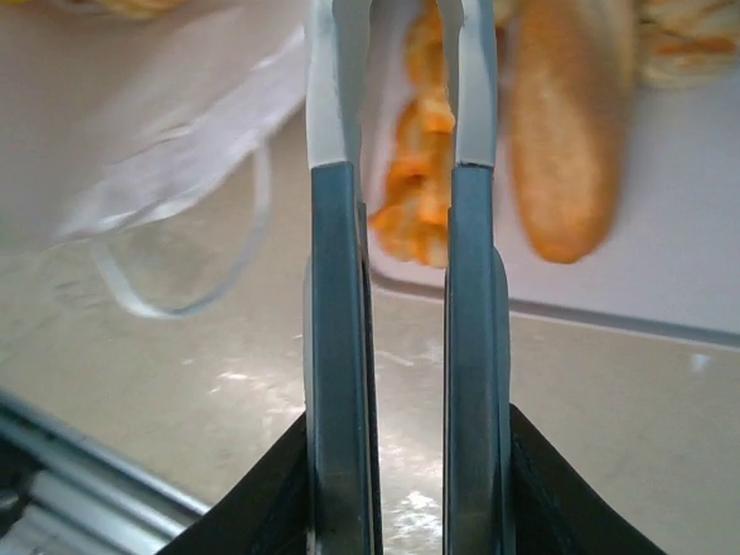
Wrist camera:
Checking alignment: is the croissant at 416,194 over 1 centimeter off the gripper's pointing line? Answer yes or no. yes
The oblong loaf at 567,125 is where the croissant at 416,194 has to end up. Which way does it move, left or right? right
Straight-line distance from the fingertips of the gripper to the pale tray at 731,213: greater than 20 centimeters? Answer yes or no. yes
